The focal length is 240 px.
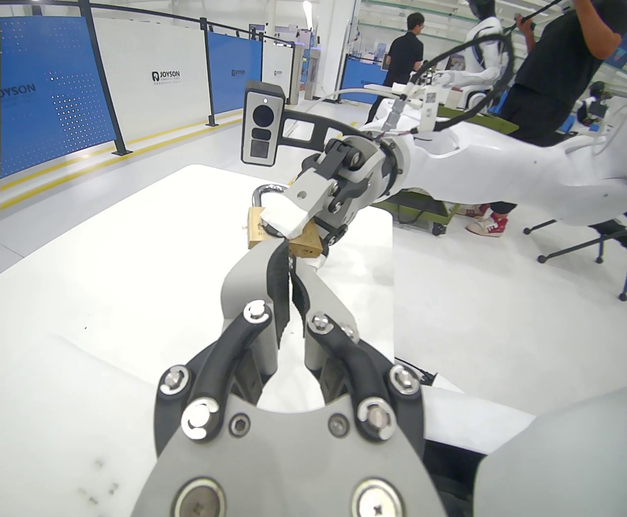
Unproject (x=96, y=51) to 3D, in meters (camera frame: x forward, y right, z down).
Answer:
(1.610, -1.559, -1.633)

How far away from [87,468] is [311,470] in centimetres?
26.8

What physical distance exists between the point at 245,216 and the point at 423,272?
126.2 centimetres

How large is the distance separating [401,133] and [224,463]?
0.242 m

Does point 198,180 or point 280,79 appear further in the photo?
point 280,79

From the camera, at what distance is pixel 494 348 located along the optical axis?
1.051 meters

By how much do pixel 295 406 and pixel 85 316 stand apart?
0.292 meters

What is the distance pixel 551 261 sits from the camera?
1705 millimetres

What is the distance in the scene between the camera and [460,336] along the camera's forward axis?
1.085m

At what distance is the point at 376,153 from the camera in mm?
175

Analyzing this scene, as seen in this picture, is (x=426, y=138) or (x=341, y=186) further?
(x=426, y=138)

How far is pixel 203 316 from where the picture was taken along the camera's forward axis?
31.9 centimetres

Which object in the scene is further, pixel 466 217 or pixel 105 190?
pixel 466 217

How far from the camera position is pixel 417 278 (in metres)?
1.354

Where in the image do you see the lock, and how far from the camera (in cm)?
(256, 227), 14.0 cm

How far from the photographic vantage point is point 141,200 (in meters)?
0.504

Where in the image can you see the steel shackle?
(261, 191)

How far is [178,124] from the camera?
2689mm

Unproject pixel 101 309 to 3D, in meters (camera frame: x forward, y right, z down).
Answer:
(0.304, -0.263, 0.065)
